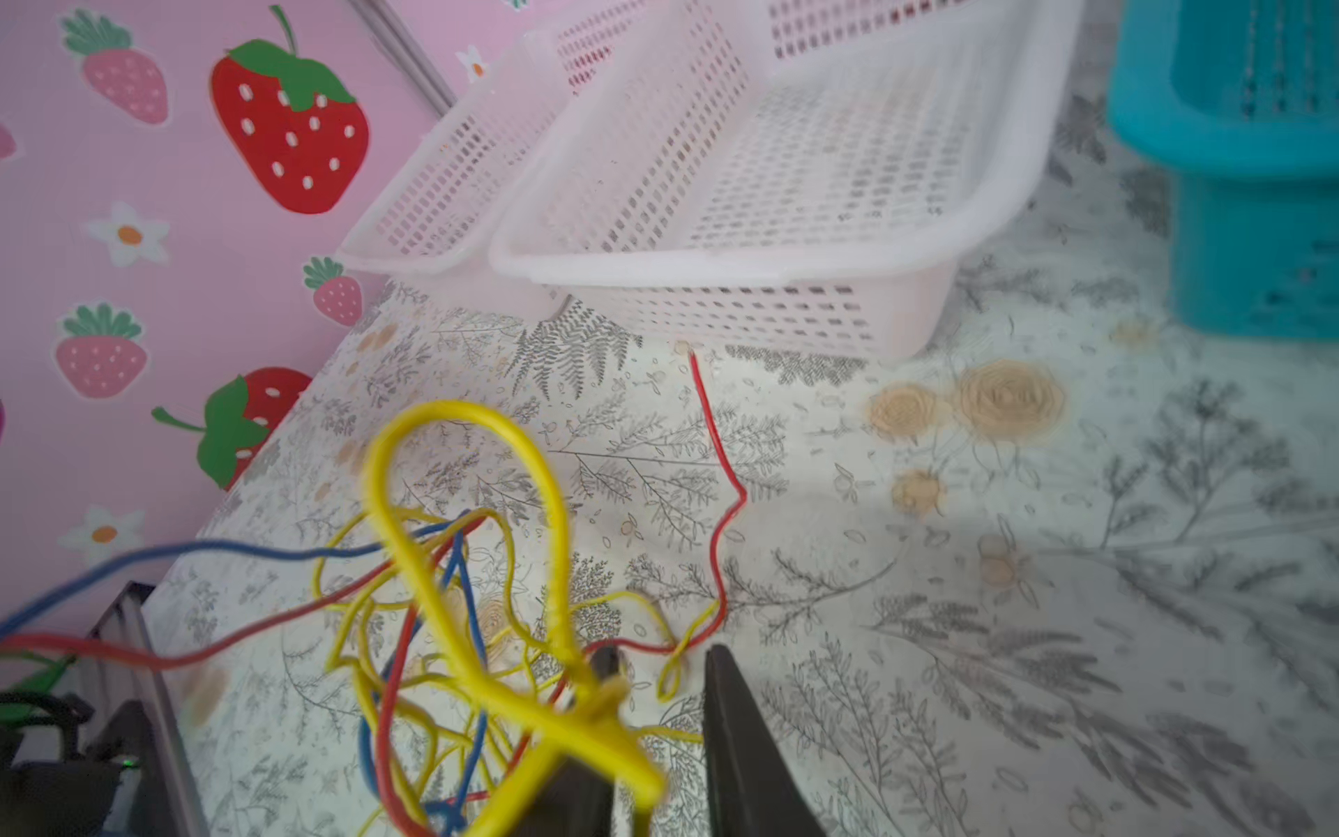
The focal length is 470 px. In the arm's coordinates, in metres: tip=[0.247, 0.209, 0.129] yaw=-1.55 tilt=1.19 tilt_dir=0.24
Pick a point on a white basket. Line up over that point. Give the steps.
White basket: pixel (792, 152)
Spot straight below the gripper: (804, 733)
Error right in the image ~ 0.062 m (measured in the arm's xy plane; from this camera angle, the point appears left of the landing spot)
Error up in the image ~ 0.342 m
Image right, in the arm's axes = (cos(yaw), sin(yaw)) = (cos(-1.55), sin(-1.55)) = (0.021, -1.000)
Image up, in the arm's axes = (-sin(yaw), cos(yaw)) = (1.000, 0.021)
Move = error right * image right + error up * image up = 0.062 * (0.021, -1.000) + 0.342 * (1.000, 0.021) = (0.343, -0.055) m
Target = tip + move = (0.247, 0.209) + (0.343, -0.055) = (0.590, 0.154) m
Distance to move = sqrt(0.343**2 + (-0.055)**2) = 0.347 m
Lined up to begin with (within 0.02 m)? 0.347 >= 0.02, so no
